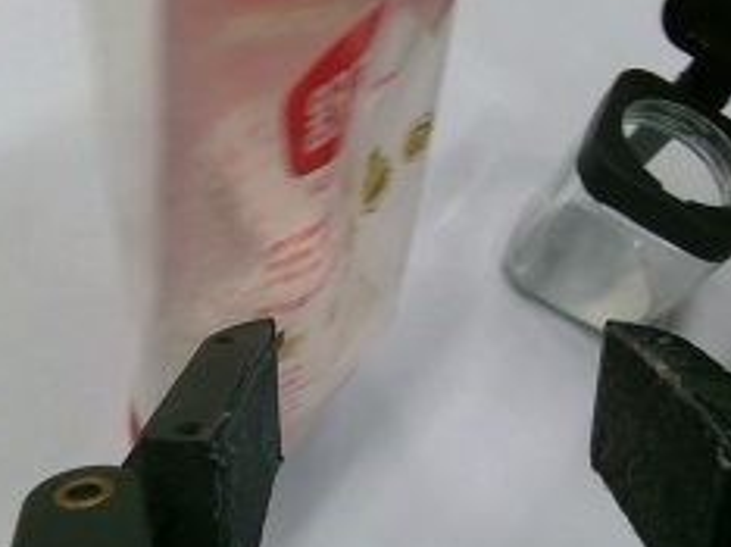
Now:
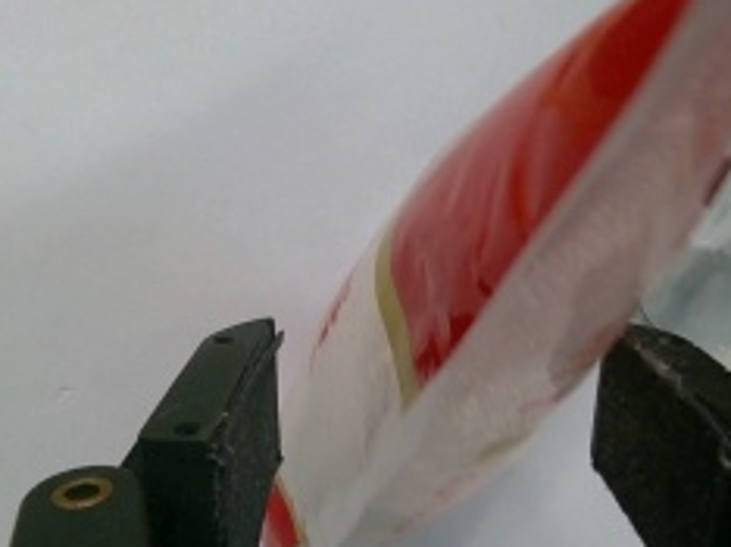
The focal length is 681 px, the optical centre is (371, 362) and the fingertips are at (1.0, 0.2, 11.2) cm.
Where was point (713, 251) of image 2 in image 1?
[567, 216]
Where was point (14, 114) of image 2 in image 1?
out of view
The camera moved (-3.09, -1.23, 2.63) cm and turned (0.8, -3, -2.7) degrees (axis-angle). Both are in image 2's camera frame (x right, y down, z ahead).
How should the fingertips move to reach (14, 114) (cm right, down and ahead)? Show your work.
Same point in image 1: out of view, so can't triangulate
Estimated depth ≈ 25.4 cm
Right of the camera ≈ -13.5 cm
Down from the camera ≈ -9.4 cm
From the fingertips = (right, down, depth) - fingertips = (-13.5, -9.4, 25.4) - (1.0, 0.2, 11.2) = (-14.5, -9.6, 14.2) cm
If I closed now, would that point be between the fingertips? no
